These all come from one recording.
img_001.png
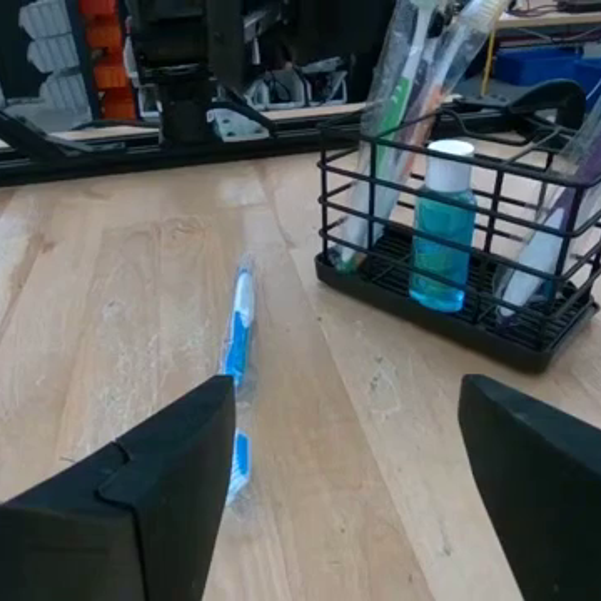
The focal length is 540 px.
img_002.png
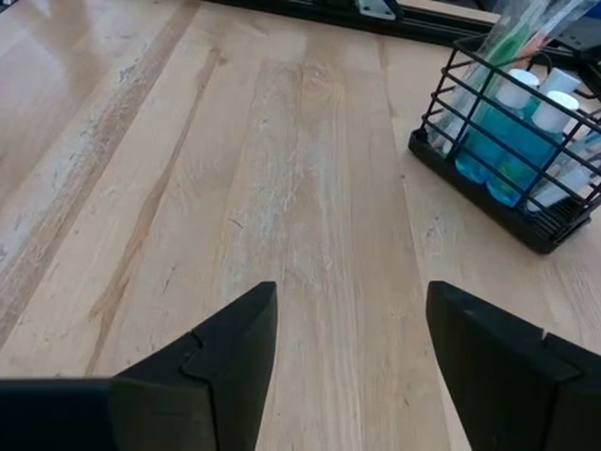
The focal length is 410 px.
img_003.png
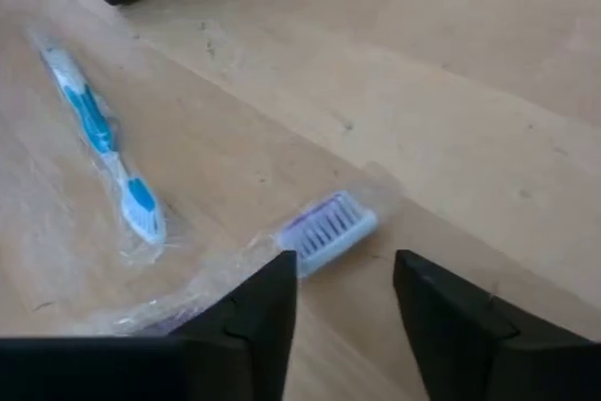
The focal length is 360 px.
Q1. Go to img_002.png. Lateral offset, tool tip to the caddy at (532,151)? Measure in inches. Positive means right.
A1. 5.9

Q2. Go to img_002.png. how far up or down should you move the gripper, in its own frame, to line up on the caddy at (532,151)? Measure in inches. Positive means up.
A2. 0.2

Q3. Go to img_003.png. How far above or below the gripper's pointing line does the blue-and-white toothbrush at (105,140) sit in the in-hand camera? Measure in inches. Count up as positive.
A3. 0.9

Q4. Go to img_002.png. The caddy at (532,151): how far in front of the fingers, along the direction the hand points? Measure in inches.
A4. 7.9

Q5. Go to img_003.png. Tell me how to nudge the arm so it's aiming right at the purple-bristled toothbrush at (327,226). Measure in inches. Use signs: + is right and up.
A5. [-0.2, 0.3]

